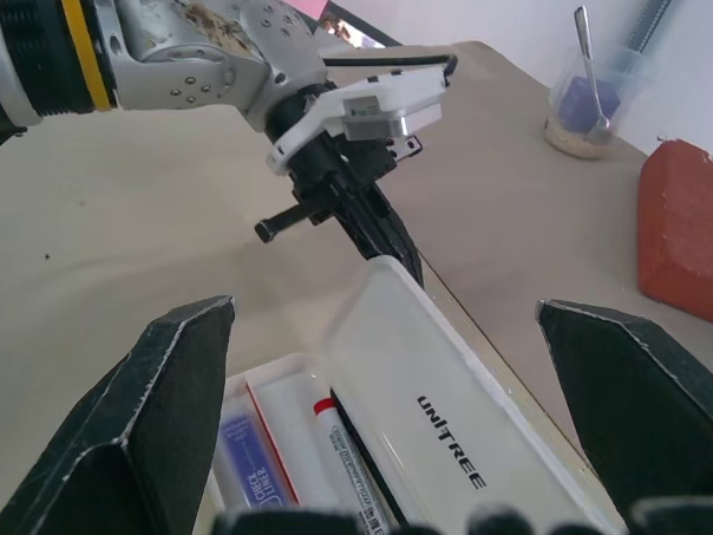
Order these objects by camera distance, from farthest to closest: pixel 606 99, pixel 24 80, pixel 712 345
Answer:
pixel 606 99, pixel 712 345, pixel 24 80

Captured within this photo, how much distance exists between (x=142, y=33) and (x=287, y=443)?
0.240 metres

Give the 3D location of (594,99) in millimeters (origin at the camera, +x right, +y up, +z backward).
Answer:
(281, 198, -547)

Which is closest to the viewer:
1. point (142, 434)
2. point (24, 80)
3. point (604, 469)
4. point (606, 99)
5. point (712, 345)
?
point (142, 434)

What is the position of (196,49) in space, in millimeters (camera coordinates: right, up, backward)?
(-84, 115, -242)

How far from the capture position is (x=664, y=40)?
2.602ft

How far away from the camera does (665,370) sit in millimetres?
66

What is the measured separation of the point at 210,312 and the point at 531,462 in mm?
195

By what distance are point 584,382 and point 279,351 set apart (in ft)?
0.856

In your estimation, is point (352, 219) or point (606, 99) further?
point (606, 99)

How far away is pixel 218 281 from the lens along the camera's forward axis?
14.04 inches

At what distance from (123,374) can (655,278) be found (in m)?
0.452

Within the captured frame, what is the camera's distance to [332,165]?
0.276 m

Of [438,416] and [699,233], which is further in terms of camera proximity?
[699,233]

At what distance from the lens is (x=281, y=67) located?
26.9 centimetres

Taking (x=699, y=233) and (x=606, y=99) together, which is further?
(x=606, y=99)

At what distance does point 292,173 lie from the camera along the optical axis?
28.5 cm

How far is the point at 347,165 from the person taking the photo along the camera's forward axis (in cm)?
28.1

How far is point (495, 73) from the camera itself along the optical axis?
75.4 cm

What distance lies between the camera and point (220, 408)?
0.091 metres

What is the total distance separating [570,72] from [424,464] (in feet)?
1.623

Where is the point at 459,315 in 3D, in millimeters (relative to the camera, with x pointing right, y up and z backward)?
(83, -39, -374)

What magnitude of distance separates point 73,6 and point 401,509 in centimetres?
30.8
